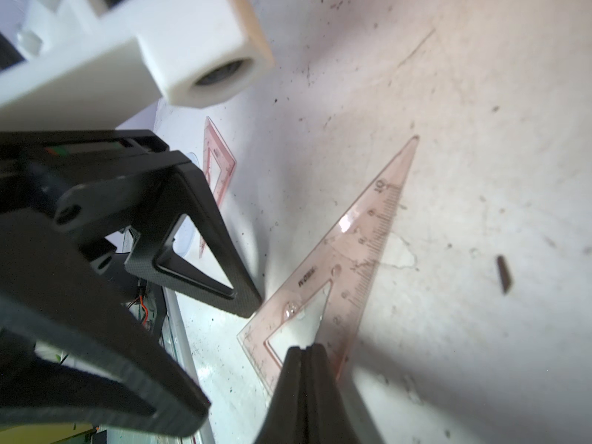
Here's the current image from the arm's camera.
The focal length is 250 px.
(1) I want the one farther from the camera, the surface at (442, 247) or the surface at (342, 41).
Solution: I'd go with the surface at (342, 41).
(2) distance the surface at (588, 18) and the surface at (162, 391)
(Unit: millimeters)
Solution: It comes to 137 mm.
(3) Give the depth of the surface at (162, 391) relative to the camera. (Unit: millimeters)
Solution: Close to 77 mm.
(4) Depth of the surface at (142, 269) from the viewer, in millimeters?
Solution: That's 144 mm.
